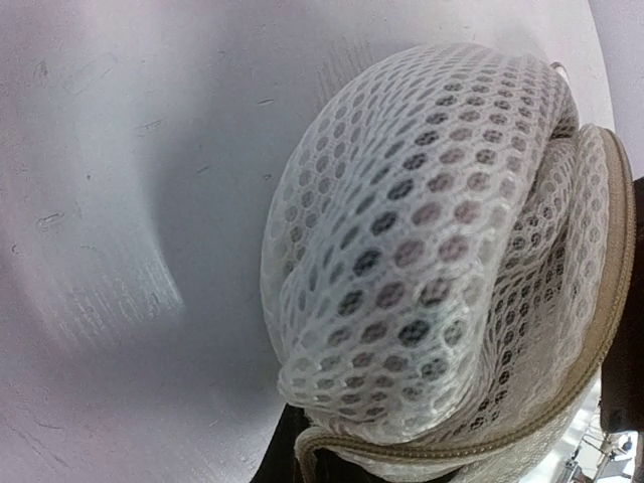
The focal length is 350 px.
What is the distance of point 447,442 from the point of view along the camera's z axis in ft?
0.210

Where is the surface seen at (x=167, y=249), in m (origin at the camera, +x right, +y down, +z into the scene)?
(-0.036, 0.003, 0.080)

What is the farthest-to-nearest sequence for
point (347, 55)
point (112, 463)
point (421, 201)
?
1. point (347, 55)
2. point (112, 463)
3. point (421, 201)

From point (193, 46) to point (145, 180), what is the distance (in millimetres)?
37

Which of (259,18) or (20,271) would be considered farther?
(259,18)

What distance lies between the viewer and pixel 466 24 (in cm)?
13.8

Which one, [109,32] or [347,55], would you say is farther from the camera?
[347,55]

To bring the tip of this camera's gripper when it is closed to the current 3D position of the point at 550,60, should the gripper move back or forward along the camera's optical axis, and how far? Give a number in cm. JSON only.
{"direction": "forward", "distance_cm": 11.3}

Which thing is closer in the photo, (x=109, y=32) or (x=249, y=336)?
(x=109, y=32)

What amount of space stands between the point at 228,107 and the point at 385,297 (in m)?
0.063

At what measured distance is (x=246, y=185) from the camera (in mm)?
90

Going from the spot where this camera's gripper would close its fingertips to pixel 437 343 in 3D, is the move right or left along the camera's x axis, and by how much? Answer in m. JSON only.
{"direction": "right", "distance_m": 0.021}

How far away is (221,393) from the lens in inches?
3.58

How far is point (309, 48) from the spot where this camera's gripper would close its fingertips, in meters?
0.110

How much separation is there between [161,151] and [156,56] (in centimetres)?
2.5

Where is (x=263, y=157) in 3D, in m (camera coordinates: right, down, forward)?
(-0.014, -0.021, 0.091)

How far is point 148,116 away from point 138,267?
37mm

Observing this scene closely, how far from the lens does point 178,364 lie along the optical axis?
8.4 cm

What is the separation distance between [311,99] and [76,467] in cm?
13.1

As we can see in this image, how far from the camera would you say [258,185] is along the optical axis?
3.60 inches

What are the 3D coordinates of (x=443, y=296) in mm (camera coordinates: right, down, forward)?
(20, 9, 51)

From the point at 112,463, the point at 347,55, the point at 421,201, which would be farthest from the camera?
the point at 347,55

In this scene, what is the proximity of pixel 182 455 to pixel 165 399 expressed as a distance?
0.86 inches

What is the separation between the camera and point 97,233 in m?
0.070

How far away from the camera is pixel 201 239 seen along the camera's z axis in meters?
0.084

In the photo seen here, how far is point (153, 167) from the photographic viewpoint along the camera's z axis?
76mm

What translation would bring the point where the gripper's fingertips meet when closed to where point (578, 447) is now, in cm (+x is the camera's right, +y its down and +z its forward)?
(67.1, 48.2, 48.0)
